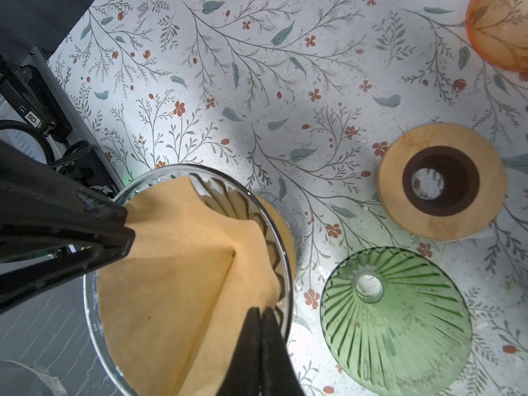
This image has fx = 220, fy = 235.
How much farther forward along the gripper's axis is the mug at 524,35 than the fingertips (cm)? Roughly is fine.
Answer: around 19 centimeters
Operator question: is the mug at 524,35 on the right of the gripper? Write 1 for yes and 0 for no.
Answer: 1
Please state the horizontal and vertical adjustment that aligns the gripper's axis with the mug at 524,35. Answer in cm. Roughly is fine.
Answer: 26 centimeters to the right, 12 centimeters up
